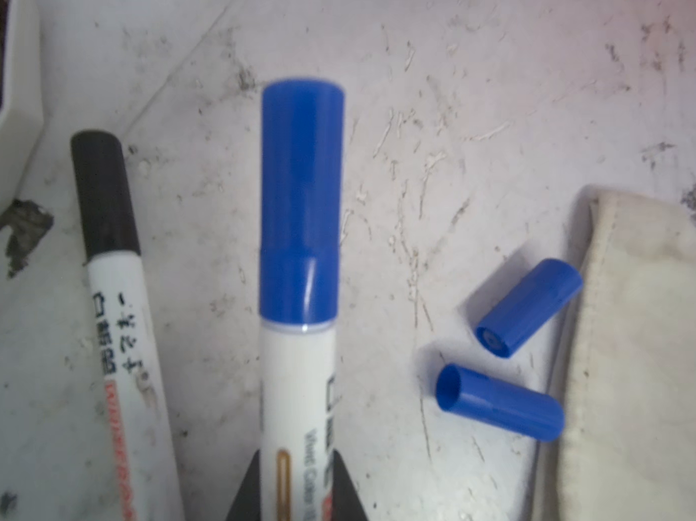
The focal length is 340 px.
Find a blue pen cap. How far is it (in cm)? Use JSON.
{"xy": [547, 288], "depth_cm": 10.8}
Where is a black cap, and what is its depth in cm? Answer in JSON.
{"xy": [109, 227], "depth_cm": 9.3}
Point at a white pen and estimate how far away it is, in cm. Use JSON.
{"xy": [152, 509], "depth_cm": 8.3}
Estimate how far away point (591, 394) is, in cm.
11.0
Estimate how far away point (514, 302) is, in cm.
10.9
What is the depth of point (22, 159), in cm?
10.0
